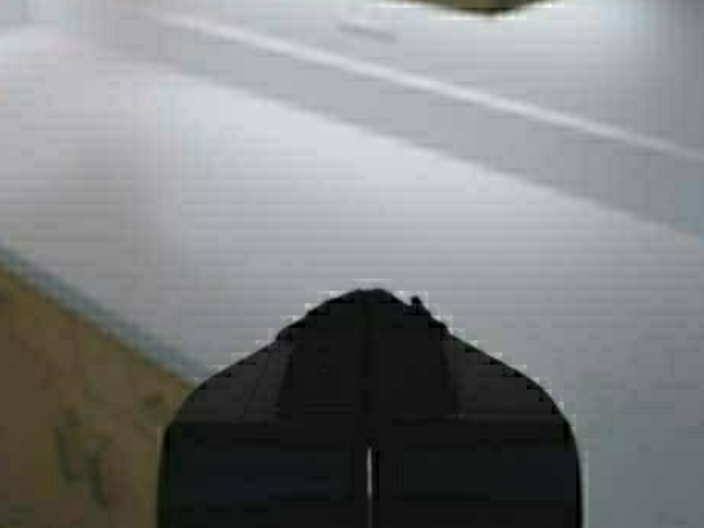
### Can you tell how far the white countertop seen at (350, 193) is from the camera in meters?
1.31 m or so.

### Along the viewing direction, how far away is point (405, 37) in meters?
It's roughly 1.39 m from the lens.

### I want to know how far point (96, 76) is from the camera. Use meters.
About 1.77 m.

### From the white countertop seen at (350, 193), how far is point (293, 34) in meters?
I get 0.36 m.

### How far does point (335, 197) lie from the point of view of this shot in meters?
The camera is 1.30 m from point (335, 197).

### Judging from the image, how far is point (627, 273) from point (335, 197) in meters?
0.39 m or so.

### How much farther off is point (304, 177) than point (627, 273) in meters?
I'd say 0.25 m.

### what is distance of point (293, 34) to the camera
Use meters.
1.54 m from the camera.

